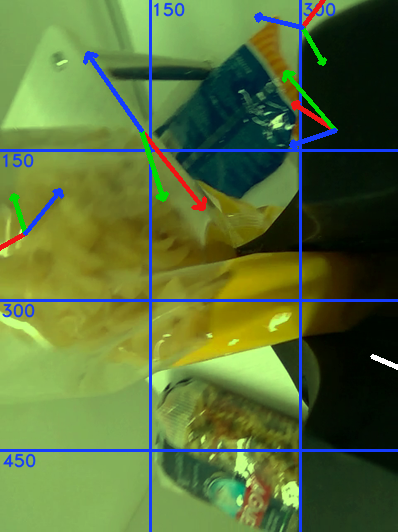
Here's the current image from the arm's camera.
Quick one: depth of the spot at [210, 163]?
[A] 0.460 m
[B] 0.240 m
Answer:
A
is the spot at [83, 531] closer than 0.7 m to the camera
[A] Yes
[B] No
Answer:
A
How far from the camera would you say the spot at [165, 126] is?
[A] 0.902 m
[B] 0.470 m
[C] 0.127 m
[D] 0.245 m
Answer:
B
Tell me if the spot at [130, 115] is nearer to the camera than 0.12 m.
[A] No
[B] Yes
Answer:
A
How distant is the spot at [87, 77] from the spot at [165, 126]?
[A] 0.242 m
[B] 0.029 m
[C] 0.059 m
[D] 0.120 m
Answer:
A
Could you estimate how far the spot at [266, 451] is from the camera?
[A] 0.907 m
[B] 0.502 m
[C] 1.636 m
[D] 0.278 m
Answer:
D
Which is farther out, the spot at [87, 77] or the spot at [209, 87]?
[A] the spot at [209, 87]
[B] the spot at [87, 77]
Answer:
A
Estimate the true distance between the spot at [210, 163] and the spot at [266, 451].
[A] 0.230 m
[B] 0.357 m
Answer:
B
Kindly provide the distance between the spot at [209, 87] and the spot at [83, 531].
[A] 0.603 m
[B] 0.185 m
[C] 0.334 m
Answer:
A
